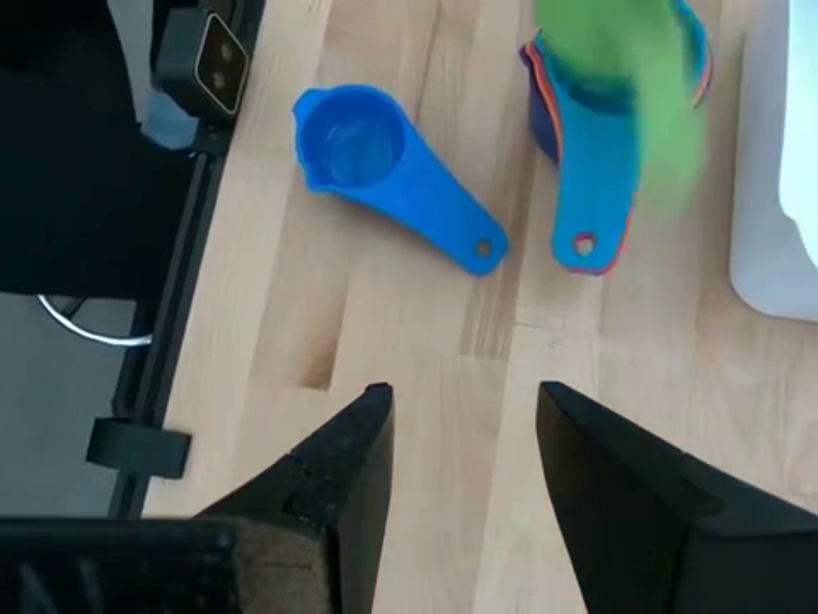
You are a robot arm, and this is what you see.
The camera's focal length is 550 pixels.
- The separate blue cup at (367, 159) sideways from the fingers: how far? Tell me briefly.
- About 3.6 centimeters to the left, I think.
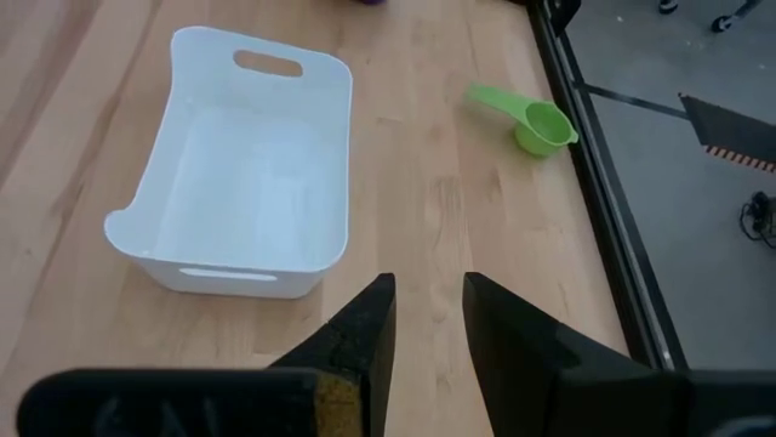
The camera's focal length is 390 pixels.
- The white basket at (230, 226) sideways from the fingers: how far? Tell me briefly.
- About 13.9 centimeters to the left, I think.
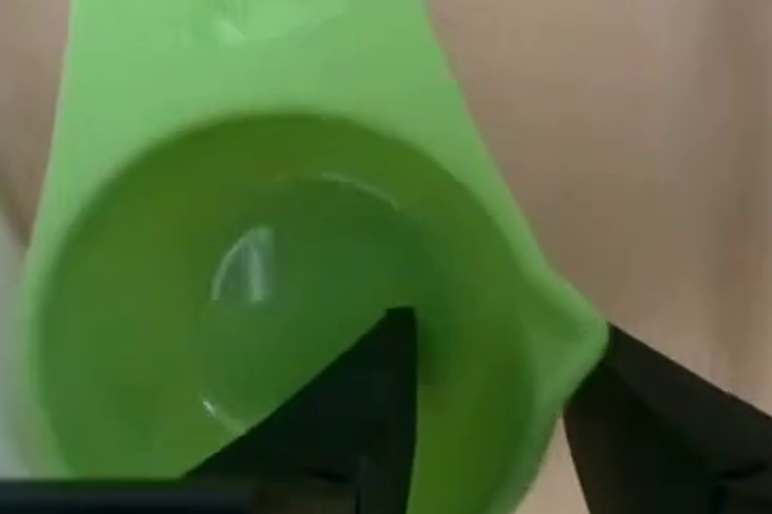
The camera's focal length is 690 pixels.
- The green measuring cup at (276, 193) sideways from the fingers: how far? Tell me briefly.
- About 3.4 centimeters to the left, I think.
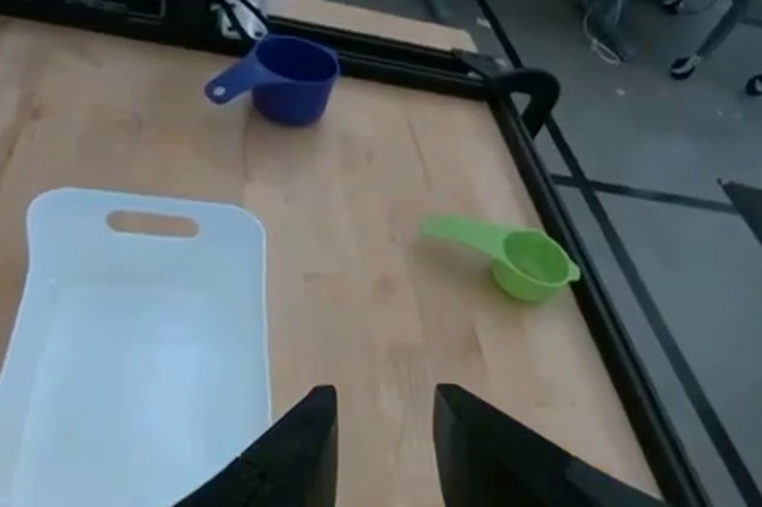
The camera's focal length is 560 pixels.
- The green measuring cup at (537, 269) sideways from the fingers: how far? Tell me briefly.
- About 17.0 centimeters to the right, I think.
